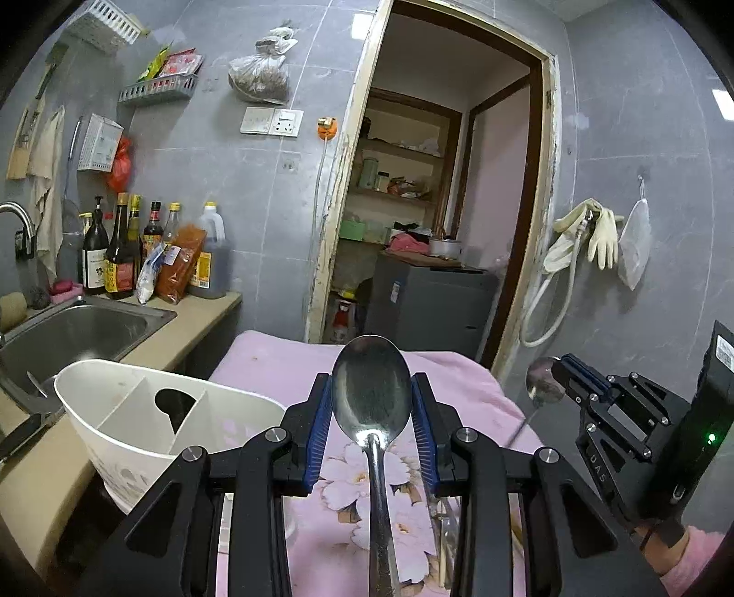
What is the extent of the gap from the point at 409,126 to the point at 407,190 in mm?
547

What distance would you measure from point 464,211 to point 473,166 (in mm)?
343

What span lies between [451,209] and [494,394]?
5.841 ft

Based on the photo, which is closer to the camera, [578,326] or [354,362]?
[354,362]

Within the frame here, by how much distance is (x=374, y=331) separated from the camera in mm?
1555

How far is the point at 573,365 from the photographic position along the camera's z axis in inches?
7.03

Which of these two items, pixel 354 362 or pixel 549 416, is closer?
pixel 354 362

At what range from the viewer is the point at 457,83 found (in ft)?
5.203

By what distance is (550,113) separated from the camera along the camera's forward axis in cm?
71.7

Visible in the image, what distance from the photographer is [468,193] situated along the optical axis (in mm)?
1725

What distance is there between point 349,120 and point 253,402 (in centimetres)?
78.0

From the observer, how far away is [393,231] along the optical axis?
1.961 metres

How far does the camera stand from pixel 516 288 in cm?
94.2

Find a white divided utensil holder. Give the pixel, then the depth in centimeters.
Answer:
(152,427), 15.4 centimeters

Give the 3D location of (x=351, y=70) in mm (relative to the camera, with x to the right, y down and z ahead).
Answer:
(-51, -706, 606)

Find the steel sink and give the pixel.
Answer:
(78, 331)

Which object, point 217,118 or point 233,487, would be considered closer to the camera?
point 233,487

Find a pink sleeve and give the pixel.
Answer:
(697, 560)

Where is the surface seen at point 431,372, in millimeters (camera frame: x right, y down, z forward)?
(111, 110, 478)

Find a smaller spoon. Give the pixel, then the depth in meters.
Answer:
(544,381), 0.193 meters

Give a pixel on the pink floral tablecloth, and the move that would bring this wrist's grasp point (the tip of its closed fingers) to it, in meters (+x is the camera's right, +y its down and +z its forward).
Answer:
(294, 363), offset (-0.120, 0.051, 0.307)

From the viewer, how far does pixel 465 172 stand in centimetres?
176.6

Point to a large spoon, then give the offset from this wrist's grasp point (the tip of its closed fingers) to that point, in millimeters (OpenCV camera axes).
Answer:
(370, 391), offset (1, -2, -19)
